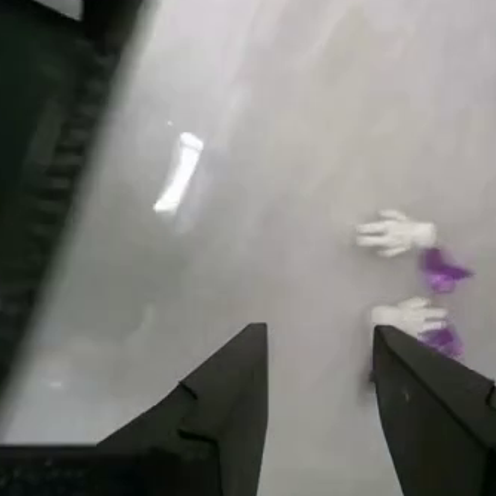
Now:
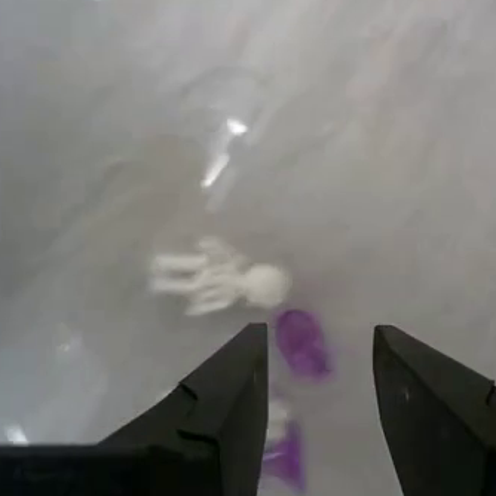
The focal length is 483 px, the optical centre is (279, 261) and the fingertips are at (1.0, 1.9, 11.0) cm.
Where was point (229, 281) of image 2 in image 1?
[406, 234]
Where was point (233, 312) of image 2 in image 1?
[410, 252]
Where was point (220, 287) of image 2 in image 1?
[401, 238]
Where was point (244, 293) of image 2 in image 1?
[415, 240]
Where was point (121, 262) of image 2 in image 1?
[335, 220]
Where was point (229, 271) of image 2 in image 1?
[405, 228]
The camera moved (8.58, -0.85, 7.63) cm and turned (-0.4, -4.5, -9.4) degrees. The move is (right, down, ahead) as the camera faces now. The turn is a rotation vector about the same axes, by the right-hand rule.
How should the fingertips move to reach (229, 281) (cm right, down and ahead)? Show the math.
Same point in image 1: (406, 234)
Lens distortion: small
Corrected for the turn = (406, 234) rotated by (0.4, 4.5, 9.4) degrees = (450, 255)
Disparity in x = 450 - 229 = 221 px
Pixels from centre = 450 - 279 = 171 px
Depth = (focal length × move right - pixels from centre × move ahead) / disparity = (483 × 8.58 - 171 × 7.63) / 221 = (4144.14 - 1304.73) / 221 = 2839.41 / 221 = 12.8 cm
Right of the camera = (x - centre x) × depth / focal length = (229 - 279) × 12.8 / 483 = -1.3 cm
Down from the camera = (y - centre y) × depth / focal length = (281 - 261) × 12.8 / 483 = 0.5 cm
Offset = (right, down, depth) - fingertips = (-1.3, 0.5, 12.8) - (1.0, 1.9, 11.0) = (-2.3, -1.4, 1.8) cm
Between the fingers? no
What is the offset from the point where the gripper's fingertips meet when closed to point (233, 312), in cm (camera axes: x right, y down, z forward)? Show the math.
Same point in image 1: (410, 252)
Lens distortion: small
Corrected for the turn = (410, 252) rotated by (0.4, 4.5, 9.4) degrees = (452, 274)
Disparity in x = 452 - 233 = 219 px
Pixels from centre = 452 - 279 = 173 px
Depth = (focal length × move right - pixels from centre × move ahead) / disparity = (483 × 8.58 - 173 × 7.63) / 219 = (4144.14 - 1319.99) / 219 = 2824.15 / 219 = 12.9 cm
Right of the camera = (x - centre x) × depth / focal length = (233 - 279) × 12.9 / 483 = -1.2 cm
Down from the camera = (y - centre y) × depth / focal length = (312 - 261) × 12.9 / 483 = 1.4 cm
Offset = (right, down, depth) - fingertips = (-1.2, 1.4, 12.9) - (1.0, 1.9, 11.0) = (-2.2, -0.5, 1.9) cm
Between the fingers? no
